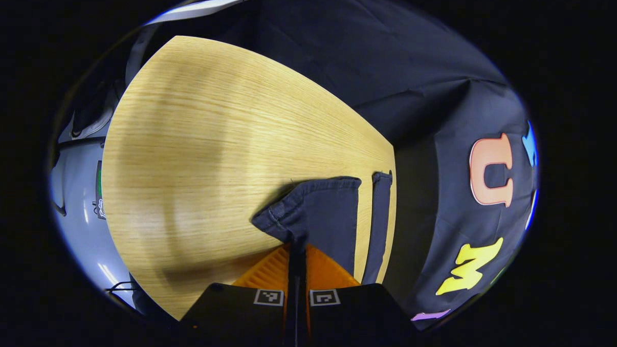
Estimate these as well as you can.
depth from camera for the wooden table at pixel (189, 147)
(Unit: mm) about 83 millimeters
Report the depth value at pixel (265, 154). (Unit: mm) about 132 millimeters
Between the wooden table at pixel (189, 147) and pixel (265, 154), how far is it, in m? about 0.06 meters
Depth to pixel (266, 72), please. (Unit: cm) about 14 centimeters
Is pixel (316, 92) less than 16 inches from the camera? yes
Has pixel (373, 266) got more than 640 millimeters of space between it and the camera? no
